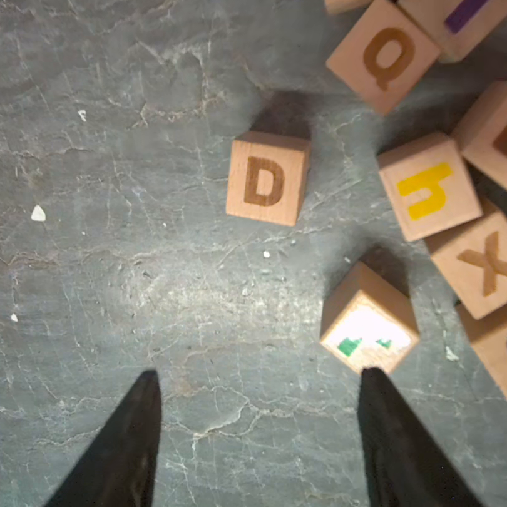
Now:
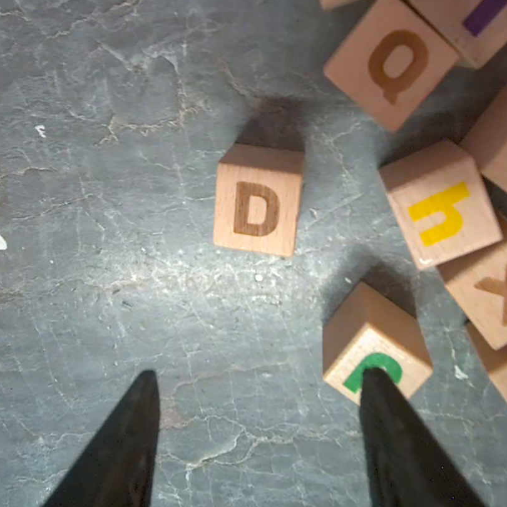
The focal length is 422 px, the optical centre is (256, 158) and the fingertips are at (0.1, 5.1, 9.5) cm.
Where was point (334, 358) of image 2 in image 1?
[331, 323]
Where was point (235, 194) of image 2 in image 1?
[246, 168]
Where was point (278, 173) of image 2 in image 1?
[284, 150]
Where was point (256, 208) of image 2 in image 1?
[264, 180]
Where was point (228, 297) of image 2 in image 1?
[238, 271]
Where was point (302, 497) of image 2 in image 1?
[300, 473]
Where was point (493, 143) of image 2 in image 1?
[473, 129]
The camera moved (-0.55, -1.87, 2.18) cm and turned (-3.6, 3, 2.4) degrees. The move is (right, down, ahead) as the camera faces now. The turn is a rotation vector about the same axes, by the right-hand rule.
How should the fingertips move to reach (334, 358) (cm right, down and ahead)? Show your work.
In image 1: (331, 323)
Lens distortion: small
Corrected for the turn = (331, 323) rotated by (3.6, -3, -2.4) degrees = (313, 289)
Disparity in y = 289 - 358 = -69 px
Pixels from centre = 289 - 158 = 131 px
Depth = (focal length × move down - pixels from centre × move ahead) / disparity = (422 × (-1.87) - 131 × 2.18) / (-69) = (-789.14 - 285.58) / (-69) = -1074.72 / (-69) = 15.6 cm
Right of the camera ≈ 2.9 cm
Down from the camera ≈ 7.0 cm
From the fingertips = (right, down, depth) - fingertips = (2.9, 7.0, 15.6) - (0.1, 5.1, 9.5) = (2.8, 1.9, 6.1) cm
Between the fingers? no
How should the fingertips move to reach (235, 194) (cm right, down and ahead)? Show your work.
In image 1: (246, 168)
Lens distortion: small
Corrected for the turn = (246, 168) rotated by (3.6, -3, -2.4) degrees = (224, 142)
Disparity in y = 142 - 194 = -52 px
Pixels from centre = 142 - 158 = -16 px
Depth = (focal length × move down - pixels from centre × move ahead) / disparity = (422 × (-1.87) - (-16) × 2.18) / (-52) = (-789.14 - (-34.88)) / (-52) = -754.26 / (-52) = 14.5 cm
Right of the camera = (x - centre x) × depth / focal length = (235 - 256) × 14.5 / 422 = -0.7 cm
Down from the camera = (y - centre y) × depth / focal length = (194 - 158) × 14.5 / 422 = 1.2 cm
From the fingertips = (right, down, depth) - fingertips = (-0.7, 1.2, 14.5) - (0.1, 5.1, 9.5) = (-0.8, -3.9, 5.0) cm
Between the fingers? no
